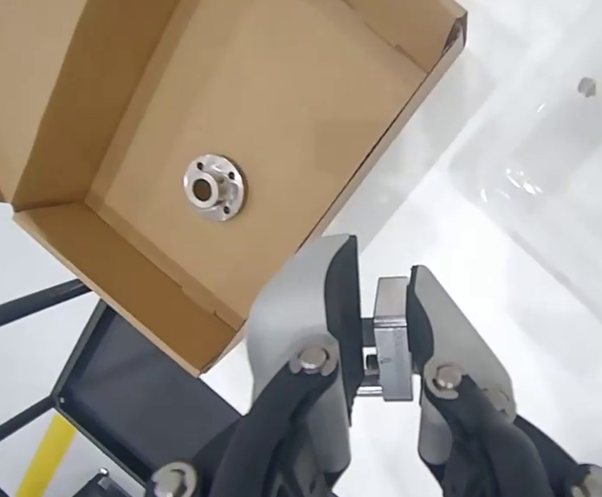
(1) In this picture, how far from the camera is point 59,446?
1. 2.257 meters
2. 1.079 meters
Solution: 2.
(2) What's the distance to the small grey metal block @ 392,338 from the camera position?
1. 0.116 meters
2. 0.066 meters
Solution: 1.
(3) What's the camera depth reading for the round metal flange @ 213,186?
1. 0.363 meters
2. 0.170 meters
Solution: 1.
